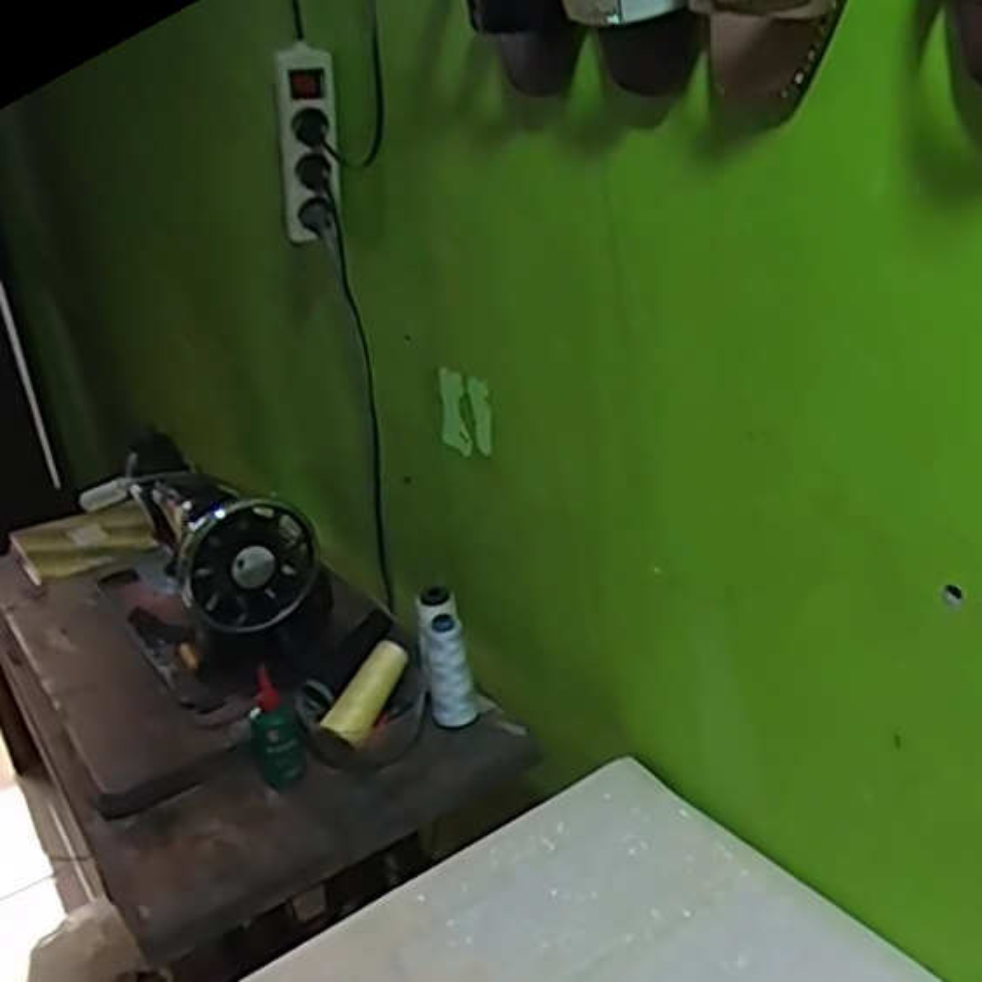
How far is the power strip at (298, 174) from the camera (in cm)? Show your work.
Opposite edges: (301, 41), (315, 241)
Real size ≈ 19.3 cm
Size in the image = √((315 − 301)² + (241 − 41)²) = 200 px
Focal length ≈ 1020 px
Depth = focal length × real size ÷ size in the image = 1020 × 19.3 ÷ 200 = 98.4 cm
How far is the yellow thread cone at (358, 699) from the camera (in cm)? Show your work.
Opposite edges: (404, 648), (337, 738)
Real size ≈ 10.8 cm
Size in the image = √((404 − 337)² + (738 − 648)²) = 112 px
Depth = focal length × real size ÷ size in the image = 1020 × 10.8 ÷ 112 = 98.4 cm
